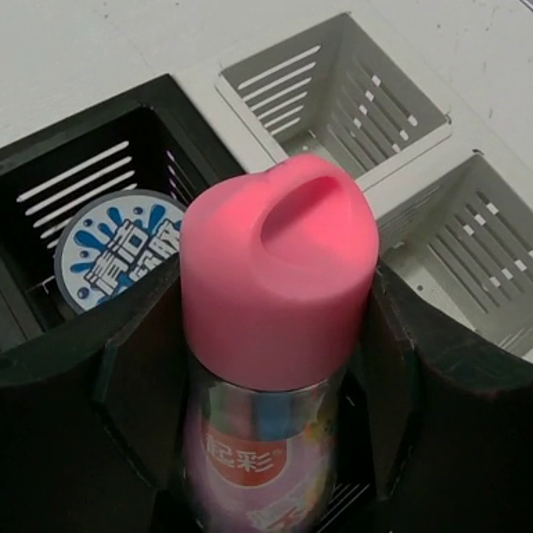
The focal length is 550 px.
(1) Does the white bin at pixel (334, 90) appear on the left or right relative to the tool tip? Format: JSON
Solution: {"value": "right"}
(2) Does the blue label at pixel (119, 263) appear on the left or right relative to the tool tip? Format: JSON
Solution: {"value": "left"}
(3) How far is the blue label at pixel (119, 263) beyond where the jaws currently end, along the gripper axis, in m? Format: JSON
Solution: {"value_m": 0.043}
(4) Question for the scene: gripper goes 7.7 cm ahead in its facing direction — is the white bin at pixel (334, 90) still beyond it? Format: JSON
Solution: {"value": true}
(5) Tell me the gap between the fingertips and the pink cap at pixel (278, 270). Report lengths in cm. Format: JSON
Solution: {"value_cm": 3.9}
